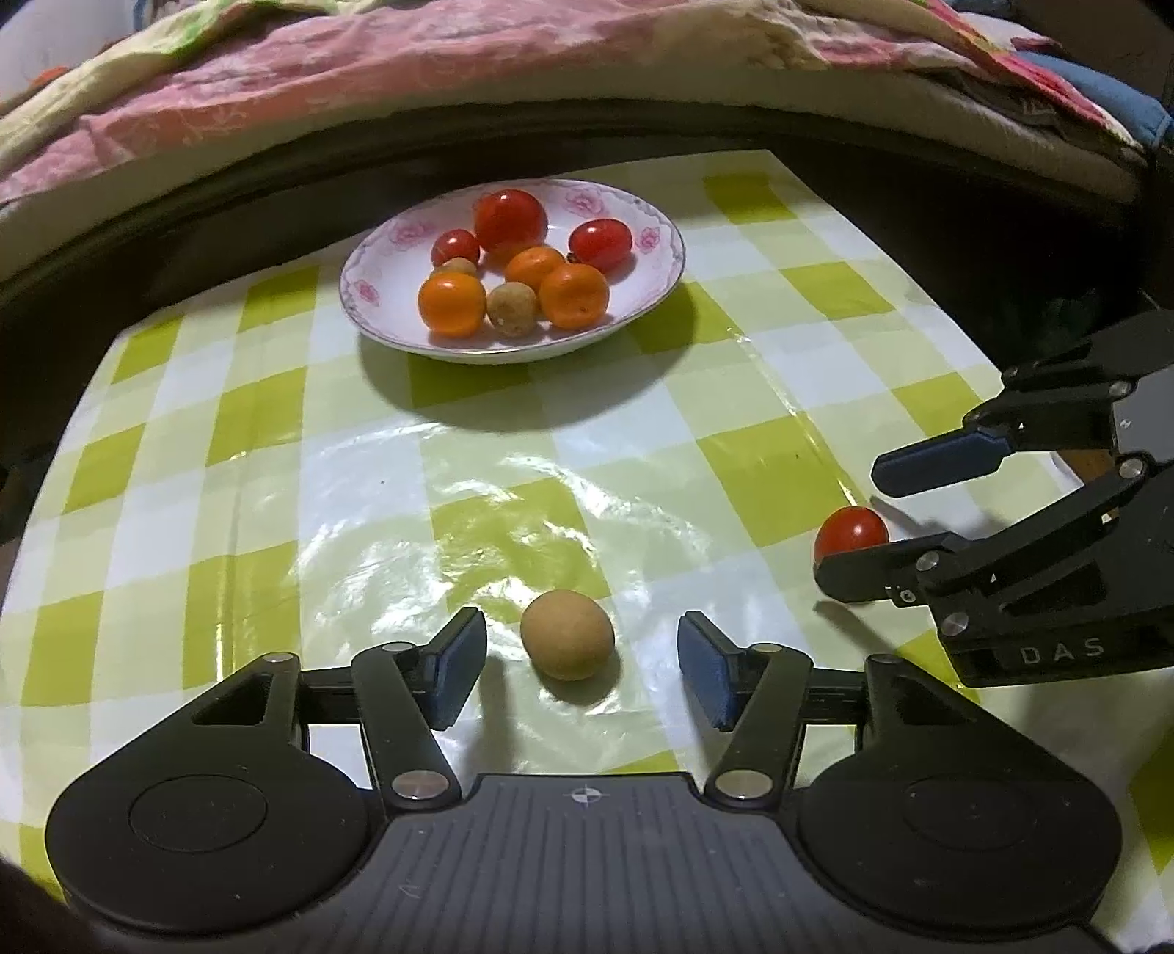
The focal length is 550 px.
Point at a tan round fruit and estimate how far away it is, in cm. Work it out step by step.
Position in the image: (566, 635)
Edge pixels: (520, 636), (614, 636)
Apparent span = 614 - 520 = 94 px
Actual span ≈ 2.8 cm
Distance = focal length · actual span / apparent span = 550 · 2.8 / 94 = 16.4 cm
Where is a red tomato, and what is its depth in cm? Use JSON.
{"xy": [851, 531], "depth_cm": 17.1}
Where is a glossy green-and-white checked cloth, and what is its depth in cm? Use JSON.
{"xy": [513, 456], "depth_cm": 22.3}
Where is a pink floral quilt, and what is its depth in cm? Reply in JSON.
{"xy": [439, 66], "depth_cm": 24.4}
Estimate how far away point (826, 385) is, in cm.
24.5
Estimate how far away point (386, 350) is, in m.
0.266
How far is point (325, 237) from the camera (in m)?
0.327
